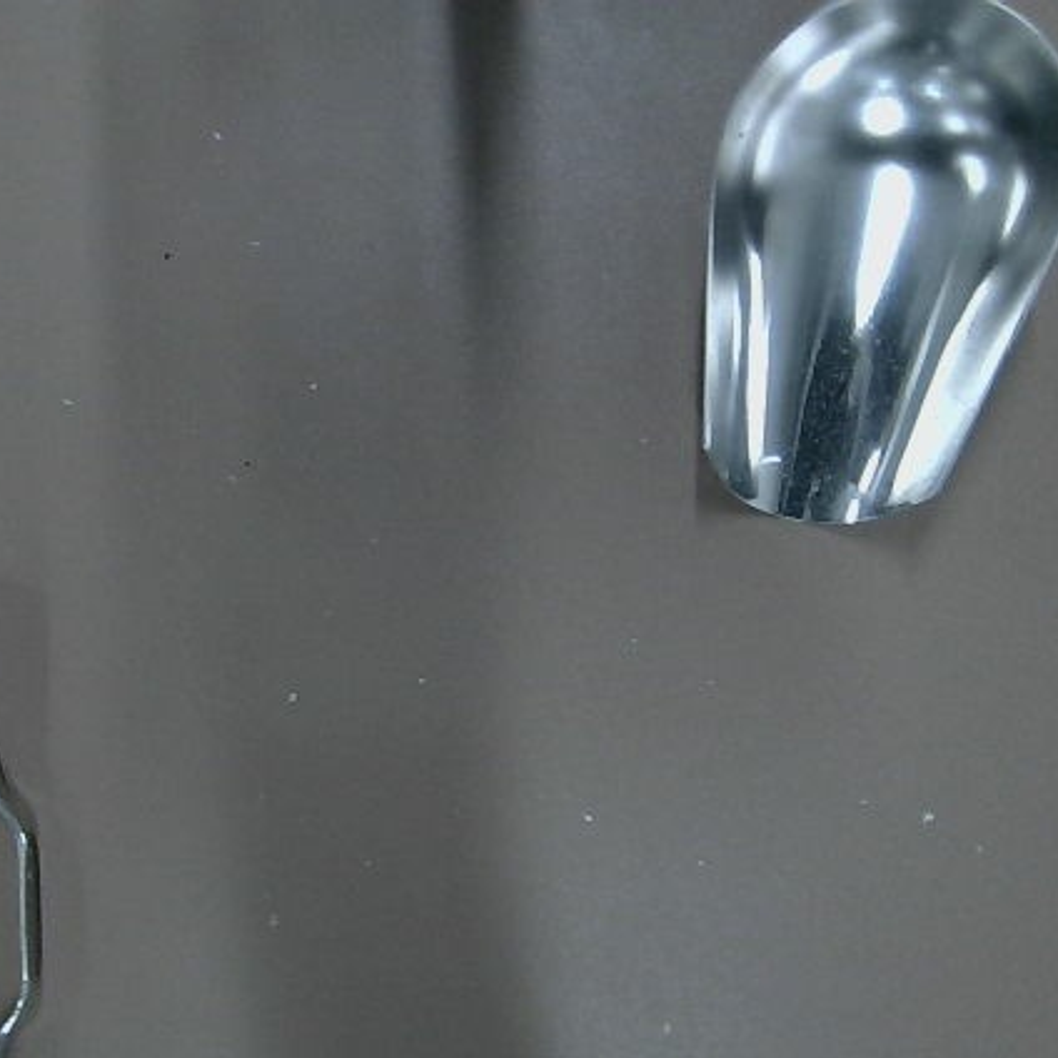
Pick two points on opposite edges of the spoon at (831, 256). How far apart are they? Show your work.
True span ≈ 9.3 cm
Edges: (709, 249), (1045, 270)
Apparent span = √((1045 - 709)² + (270 - 249)²) = 337 px
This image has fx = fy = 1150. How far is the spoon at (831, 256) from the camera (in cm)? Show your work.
Depth = focal length · true span / apparent span = 1150 · 9.3 / 337 = 31.7 cm
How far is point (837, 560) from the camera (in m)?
0.360
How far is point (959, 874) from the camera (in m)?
0.353
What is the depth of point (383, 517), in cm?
37.8
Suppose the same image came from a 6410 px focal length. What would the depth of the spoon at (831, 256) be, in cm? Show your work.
Depth = focal length · true span / apparent span = 6410 · 9.3 / 337 = 176.9 cm
